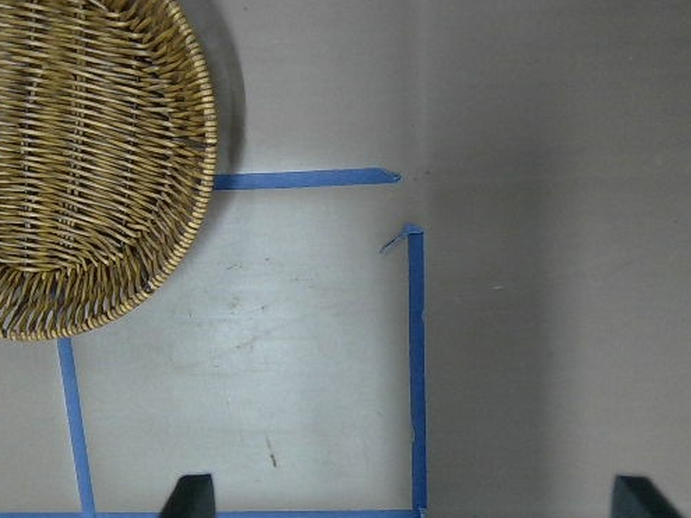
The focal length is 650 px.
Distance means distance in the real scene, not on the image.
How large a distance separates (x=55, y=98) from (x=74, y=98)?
1.2cm

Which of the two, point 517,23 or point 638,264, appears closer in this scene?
point 517,23

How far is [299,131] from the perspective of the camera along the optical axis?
0.403 metres

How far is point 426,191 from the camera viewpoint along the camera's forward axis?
1.334 feet

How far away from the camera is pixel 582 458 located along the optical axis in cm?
44.0

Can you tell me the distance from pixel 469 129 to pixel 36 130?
0.265m

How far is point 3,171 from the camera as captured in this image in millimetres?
411

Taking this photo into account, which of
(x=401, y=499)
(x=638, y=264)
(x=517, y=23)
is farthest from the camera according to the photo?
(x=401, y=499)

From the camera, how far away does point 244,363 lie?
1.440ft

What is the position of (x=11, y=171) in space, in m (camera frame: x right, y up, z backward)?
(-0.208, 0.055, -0.411)

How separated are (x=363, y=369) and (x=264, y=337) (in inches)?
2.74

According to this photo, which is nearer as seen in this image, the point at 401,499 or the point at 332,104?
the point at 332,104

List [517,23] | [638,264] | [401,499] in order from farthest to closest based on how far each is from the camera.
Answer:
[401,499]
[638,264]
[517,23]

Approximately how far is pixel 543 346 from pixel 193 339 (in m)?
0.232

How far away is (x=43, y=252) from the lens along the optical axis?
0.421 metres

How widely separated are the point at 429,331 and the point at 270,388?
115 millimetres

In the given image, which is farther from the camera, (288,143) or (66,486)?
(66,486)

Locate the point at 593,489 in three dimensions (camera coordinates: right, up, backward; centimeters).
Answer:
(17.3, -16.0, -44.5)

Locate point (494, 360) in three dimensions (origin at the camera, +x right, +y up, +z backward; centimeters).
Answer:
(9.9, -6.7, -42.8)

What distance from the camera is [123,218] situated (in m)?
0.412

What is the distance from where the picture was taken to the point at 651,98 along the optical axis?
1.267ft

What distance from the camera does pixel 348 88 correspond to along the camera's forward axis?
0.396 meters

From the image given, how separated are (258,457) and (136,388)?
0.319 feet
